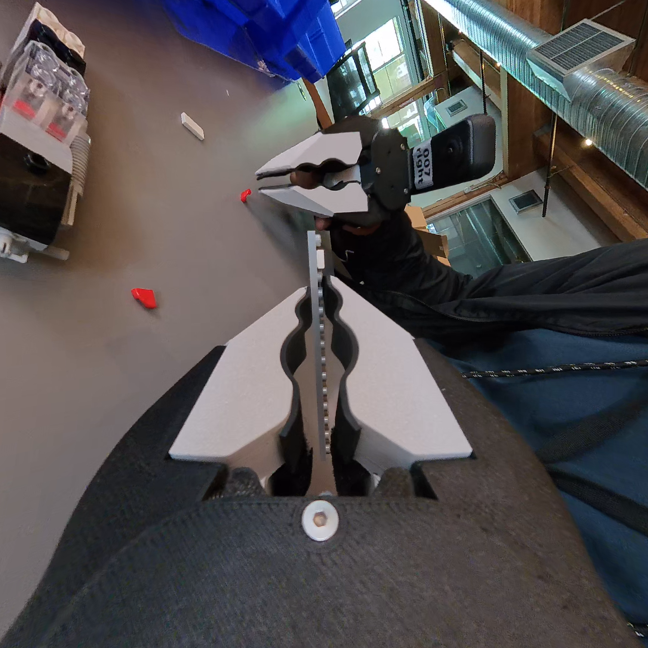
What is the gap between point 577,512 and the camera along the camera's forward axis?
0.228 m

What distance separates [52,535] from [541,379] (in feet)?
1.114

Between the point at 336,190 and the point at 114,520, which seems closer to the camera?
the point at 114,520

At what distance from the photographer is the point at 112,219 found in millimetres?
123

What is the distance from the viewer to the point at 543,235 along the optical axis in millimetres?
4325

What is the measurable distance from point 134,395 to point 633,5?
15.667ft

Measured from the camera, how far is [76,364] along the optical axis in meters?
0.096

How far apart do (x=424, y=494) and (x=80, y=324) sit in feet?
0.376

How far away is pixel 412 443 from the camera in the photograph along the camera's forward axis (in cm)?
6.7

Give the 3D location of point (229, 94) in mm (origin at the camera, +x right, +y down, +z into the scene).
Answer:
(-86, -211, 269)

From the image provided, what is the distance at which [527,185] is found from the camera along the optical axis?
192.63 inches

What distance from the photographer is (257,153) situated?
283 millimetres

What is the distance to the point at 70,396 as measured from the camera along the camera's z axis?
0.302 feet

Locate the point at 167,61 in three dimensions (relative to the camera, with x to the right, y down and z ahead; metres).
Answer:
(-0.104, -0.175, 0.194)

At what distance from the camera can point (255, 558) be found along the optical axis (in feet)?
0.154

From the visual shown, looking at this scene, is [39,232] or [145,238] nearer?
[39,232]

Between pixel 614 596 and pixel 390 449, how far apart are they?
26.2 centimetres

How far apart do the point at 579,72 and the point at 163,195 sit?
3757mm

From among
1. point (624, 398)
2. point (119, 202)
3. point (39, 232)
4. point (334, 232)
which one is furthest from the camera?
point (334, 232)

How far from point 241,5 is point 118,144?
25.9 cm

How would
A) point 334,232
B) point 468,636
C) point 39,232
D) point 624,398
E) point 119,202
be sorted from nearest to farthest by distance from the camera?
point 468,636 < point 39,232 < point 119,202 < point 624,398 < point 334,232

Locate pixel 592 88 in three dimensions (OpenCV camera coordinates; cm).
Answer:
(213.3, -187.8, 237.9)

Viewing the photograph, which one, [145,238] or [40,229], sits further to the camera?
[145,238]
